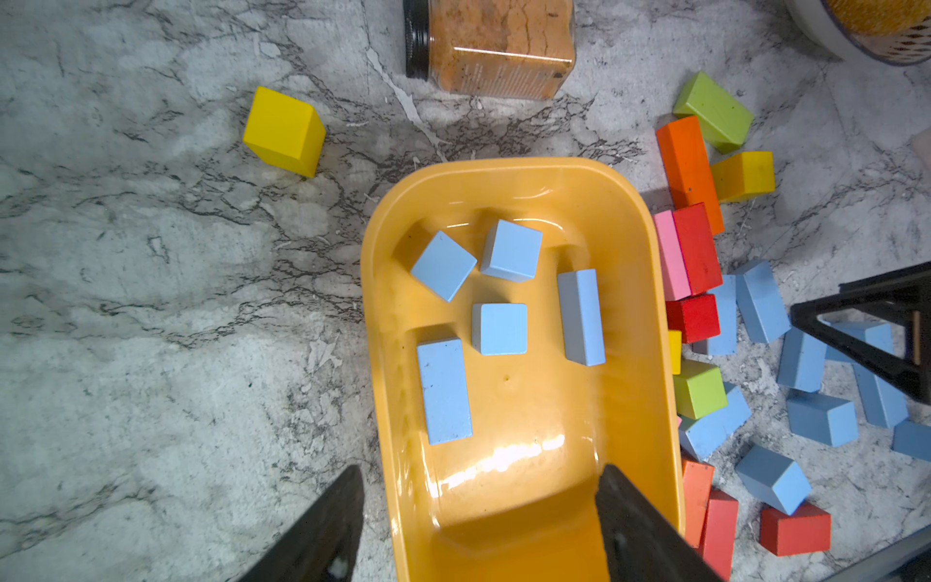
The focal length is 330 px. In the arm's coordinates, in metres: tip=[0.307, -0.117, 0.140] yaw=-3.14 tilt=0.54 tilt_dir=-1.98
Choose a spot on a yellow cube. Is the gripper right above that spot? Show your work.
Yellow cube: pixel (285, 132)
Spot straight below the gripper: (433, 387)
Offset right in the image: about -0.082 m
Offset up in the image: about 0.136 m
Image right, in the arm's axes = (cos(yaw), sin(yaw)) = (cos(-3.14), sin(-3.14)) = (-1.000, -0.002)
Image up, in the arm's axes = (-sin(yaw), cos(yaw)) = (0.002, -1.000)
Move = offset right * image right + offset up * image up = -0.082 * (-1.000, -0.002) + 0.136 * (0.002, -1.000) = (0.082, -0.136) m
Target = tip + move = (0.307, -0.117) + (0.082, -0.136) = (0.389, -0.253) m
Distance to move = sqrt(0.082^2 + (-0.136)^2) = 0.159 m
Lined up (within 0.02 m)? 0.159 >= 0.02, so no
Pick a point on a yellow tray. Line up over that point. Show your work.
Yellow tray: pixel (372, 302)
Spot straight below the gripper: (433, 387)
Offset right in the image: about -0.034 m
Offset up in the image: about 0.050 m
Image right, in the arm's axes = (cos(yaw), sin(yaw)) = (cos(-3.14), sin(-3.14)) = (-1.000, -0.002)
Image up, in the arm's axes = (-sin(yaw), cos(yaw)) = (0.002, -1.000)
Move = offset right * image right + offset up * image up = -0.034 * (-1.000, -0.002) + 0.050 * (0.002, -1.000) = (0.034, -0.050) m
Target = tip + move = (0.307, -0.117) + (0.034, -0.050) = (0.341, -0.167) m
Distance to move = sqrt(0.034^2 + (-0.050)^2) = 0.060 m
Lined up before the move (within 0.02 m)? 0.060 >= 0.02, so no
